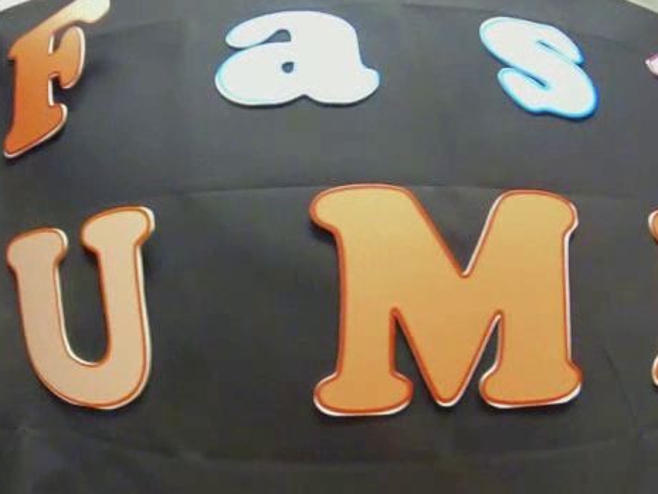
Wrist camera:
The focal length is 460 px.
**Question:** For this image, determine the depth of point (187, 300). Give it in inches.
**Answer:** 20.7 in.

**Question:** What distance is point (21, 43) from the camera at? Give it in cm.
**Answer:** 62.4 cm.

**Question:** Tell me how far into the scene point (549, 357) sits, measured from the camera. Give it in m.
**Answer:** 0.534 m.

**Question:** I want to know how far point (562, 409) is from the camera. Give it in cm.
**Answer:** 54.3 cm.

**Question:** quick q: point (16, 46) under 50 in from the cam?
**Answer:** Yes.

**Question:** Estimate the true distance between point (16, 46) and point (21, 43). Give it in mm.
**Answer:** 12 mm.

